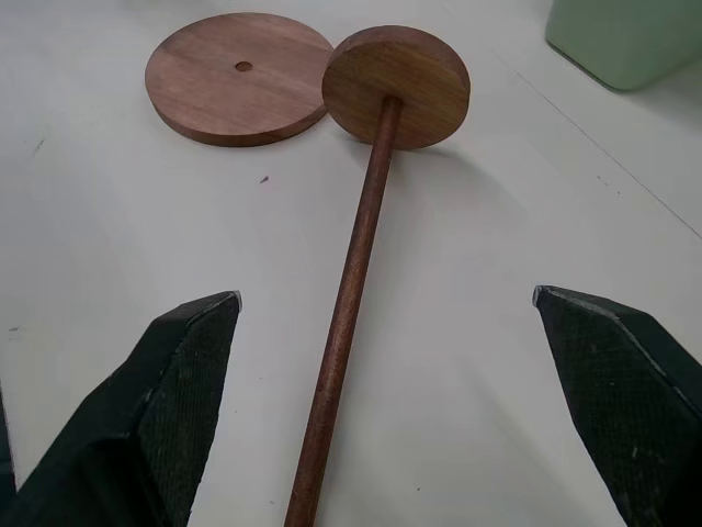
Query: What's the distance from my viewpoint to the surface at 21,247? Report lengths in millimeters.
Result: 237
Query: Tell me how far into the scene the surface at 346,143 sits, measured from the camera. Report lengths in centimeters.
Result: 29.1
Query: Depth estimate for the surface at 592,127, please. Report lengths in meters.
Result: 0.306
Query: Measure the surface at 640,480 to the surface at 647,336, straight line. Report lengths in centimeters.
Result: 2.2
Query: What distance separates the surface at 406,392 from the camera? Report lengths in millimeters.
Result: 192
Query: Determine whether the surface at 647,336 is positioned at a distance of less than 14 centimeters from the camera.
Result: Yes
